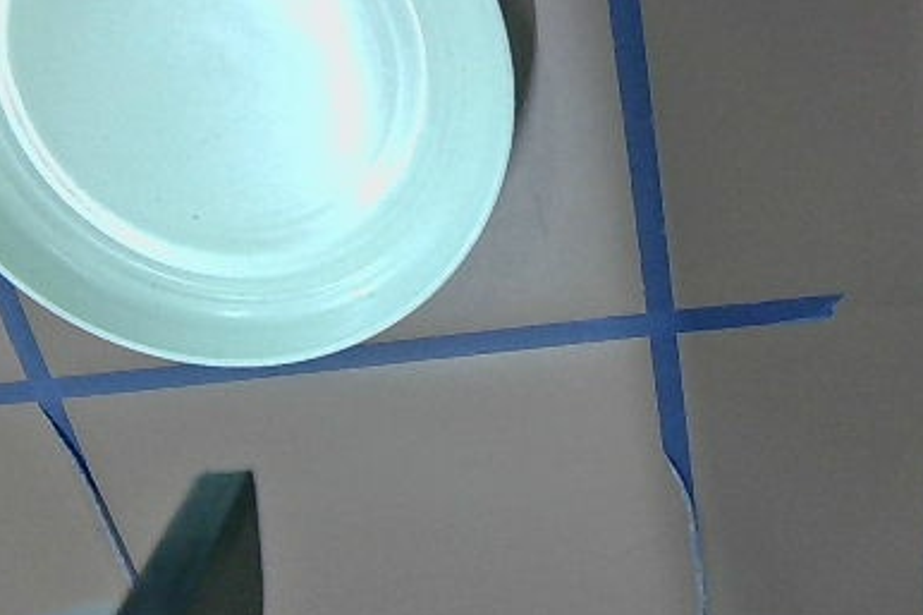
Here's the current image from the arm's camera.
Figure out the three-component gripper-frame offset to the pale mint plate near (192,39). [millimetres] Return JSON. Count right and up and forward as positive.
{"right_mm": -117, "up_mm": 55, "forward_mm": 209}
